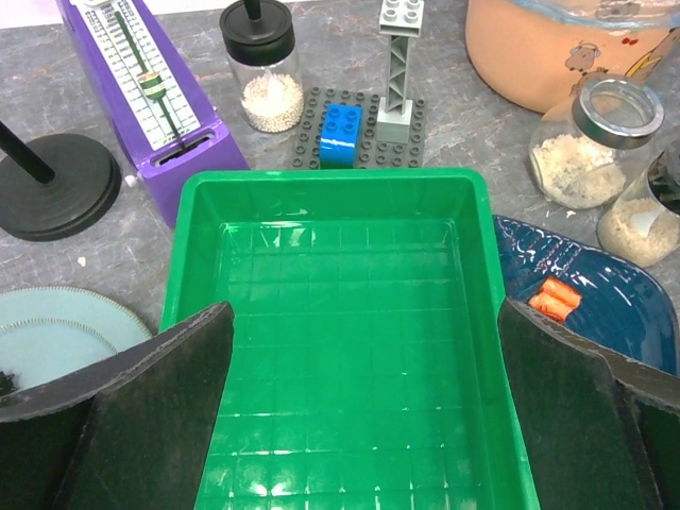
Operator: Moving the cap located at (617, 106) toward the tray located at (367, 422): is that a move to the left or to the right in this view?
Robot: left
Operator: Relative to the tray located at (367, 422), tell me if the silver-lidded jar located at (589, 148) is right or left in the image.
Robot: right
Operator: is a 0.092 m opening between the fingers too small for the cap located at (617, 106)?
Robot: No.
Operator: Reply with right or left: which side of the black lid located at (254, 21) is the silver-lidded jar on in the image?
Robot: right
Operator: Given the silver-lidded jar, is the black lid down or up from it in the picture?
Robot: up
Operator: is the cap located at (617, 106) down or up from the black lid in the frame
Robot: down
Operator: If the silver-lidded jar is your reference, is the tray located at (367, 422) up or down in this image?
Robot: down
